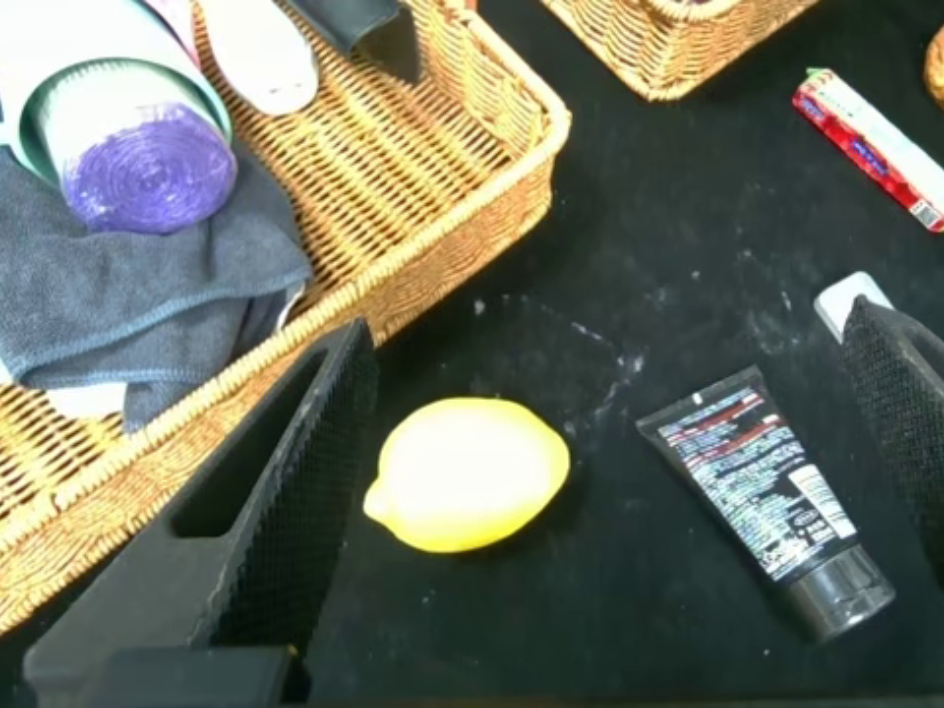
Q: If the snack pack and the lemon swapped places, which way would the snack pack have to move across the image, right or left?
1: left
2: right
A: 1
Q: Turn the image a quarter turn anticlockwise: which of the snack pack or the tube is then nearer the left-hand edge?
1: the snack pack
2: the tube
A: 1
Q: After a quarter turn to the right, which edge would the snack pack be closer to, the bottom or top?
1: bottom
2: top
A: 1
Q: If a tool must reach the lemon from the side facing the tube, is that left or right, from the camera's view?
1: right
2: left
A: 1
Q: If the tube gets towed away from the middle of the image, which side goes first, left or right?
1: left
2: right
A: 2
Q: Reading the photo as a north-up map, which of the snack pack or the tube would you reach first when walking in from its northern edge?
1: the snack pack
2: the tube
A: 1
